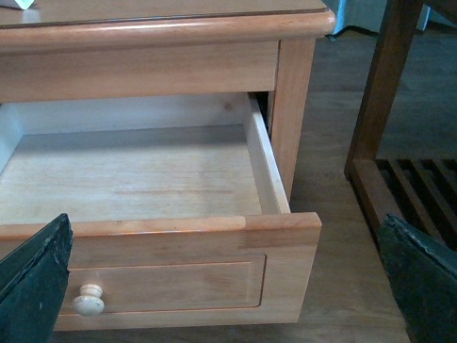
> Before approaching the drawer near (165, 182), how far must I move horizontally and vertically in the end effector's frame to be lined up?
Move 3.7 cm left and 21.1 cm down.
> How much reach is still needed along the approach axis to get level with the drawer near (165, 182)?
Roughly 30.3 cm ahead of the tips.
